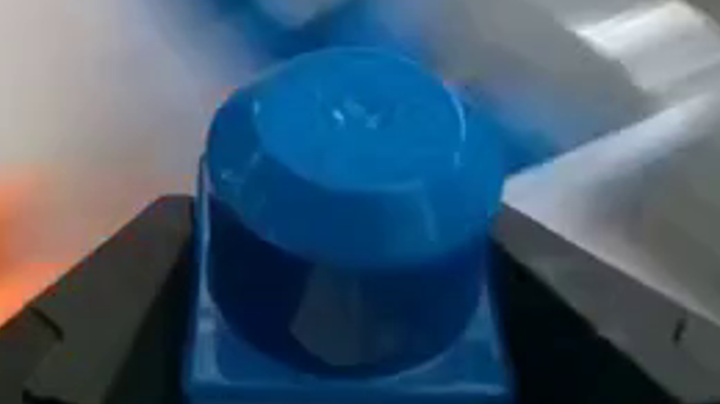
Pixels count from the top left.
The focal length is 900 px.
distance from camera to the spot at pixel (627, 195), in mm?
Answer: about 547 mm
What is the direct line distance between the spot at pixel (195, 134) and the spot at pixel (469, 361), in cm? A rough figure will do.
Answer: about 41 cm
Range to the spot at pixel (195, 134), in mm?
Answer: about 484 mm
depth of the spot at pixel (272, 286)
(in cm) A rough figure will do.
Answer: about 8 cm
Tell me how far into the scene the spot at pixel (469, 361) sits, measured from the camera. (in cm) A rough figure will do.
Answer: about 9 cm
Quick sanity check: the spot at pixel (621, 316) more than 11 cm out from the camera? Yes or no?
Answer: no
